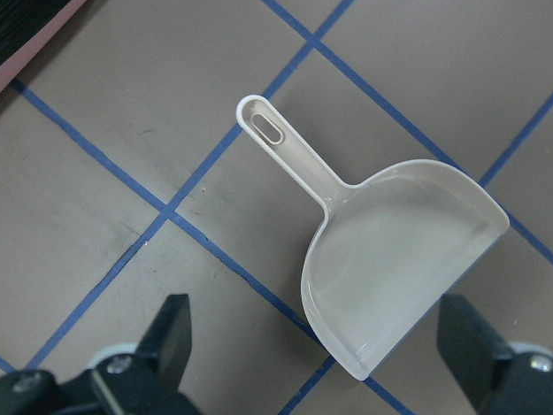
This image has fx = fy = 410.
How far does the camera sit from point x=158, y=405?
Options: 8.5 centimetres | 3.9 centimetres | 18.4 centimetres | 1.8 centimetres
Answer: 8.5 centimetres
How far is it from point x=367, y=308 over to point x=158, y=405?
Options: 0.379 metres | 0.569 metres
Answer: 0.379 metres
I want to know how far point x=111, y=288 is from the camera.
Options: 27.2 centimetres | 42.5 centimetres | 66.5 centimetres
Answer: 42.5 centimetres
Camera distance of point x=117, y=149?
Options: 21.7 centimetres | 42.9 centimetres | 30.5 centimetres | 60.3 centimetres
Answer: 42.9 centimetres
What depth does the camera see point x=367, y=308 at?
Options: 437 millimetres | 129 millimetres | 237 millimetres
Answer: 437 millimetres
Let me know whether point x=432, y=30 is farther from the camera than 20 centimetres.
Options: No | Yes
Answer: Yes
